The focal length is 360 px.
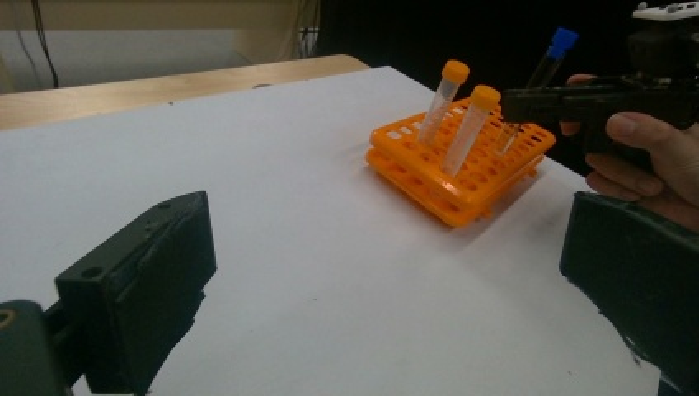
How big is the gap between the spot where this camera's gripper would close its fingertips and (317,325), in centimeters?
14.9

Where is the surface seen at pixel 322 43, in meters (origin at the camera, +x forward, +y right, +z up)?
(1.449, -0.103, 0.623)

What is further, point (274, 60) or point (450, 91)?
point (274, 60)

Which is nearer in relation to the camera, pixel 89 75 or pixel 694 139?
pixel 694 139

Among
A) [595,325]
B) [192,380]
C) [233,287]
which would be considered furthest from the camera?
[595,325]

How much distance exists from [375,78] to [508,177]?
12.44 inches

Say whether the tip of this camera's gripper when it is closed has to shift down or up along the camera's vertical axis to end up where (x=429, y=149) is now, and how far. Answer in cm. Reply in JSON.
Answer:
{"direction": "up", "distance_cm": 5.3}

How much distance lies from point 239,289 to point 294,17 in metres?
1.773

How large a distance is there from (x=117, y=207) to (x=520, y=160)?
0.376m

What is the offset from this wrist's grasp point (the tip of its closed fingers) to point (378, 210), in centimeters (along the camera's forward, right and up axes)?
(22.7, 1.8, -0.6)

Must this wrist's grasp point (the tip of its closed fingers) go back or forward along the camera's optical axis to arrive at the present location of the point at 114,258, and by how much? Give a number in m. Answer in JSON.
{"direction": "back", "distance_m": 0.051}

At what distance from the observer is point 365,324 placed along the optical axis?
0.802ft

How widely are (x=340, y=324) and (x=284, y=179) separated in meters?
0.154

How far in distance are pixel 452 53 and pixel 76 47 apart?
5.767 feet

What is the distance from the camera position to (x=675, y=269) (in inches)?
2.53

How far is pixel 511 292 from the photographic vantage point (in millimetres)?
298

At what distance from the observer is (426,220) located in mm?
344

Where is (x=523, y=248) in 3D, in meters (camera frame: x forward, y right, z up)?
(0.346, 0.171, -0.050)

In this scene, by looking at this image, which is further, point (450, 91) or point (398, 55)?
point (398, 55)

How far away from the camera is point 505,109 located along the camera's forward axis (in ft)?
0.983

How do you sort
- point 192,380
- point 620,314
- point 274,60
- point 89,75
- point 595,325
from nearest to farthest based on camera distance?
1. point 620,314
2. point 192,380
3. point 595,325
4. point 89,75
5. point 274,60

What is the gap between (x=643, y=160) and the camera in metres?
0.288

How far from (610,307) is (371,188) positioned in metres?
0.290

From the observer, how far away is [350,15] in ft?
4.485

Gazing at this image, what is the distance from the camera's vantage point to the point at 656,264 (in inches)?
2.64

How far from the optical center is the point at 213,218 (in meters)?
0.284

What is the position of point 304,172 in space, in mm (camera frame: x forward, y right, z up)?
(356, -43, 24)
